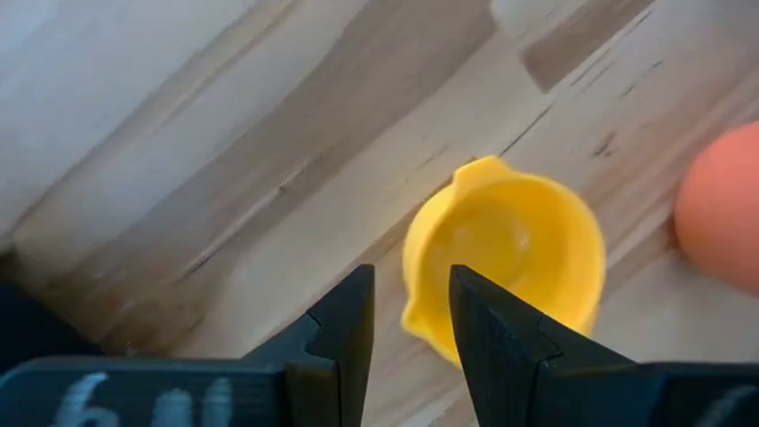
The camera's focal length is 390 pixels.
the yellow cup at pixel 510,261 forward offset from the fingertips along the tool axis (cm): 6
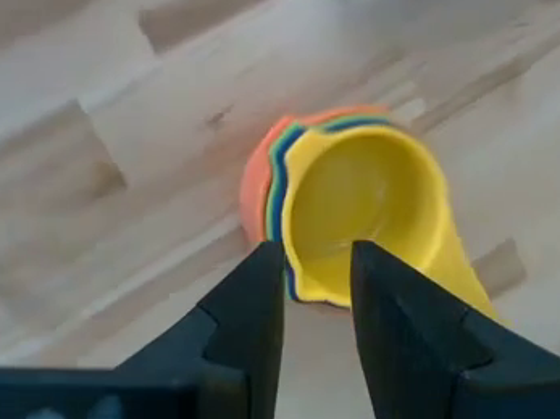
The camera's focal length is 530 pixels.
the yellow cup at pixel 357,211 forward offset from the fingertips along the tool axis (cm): 12
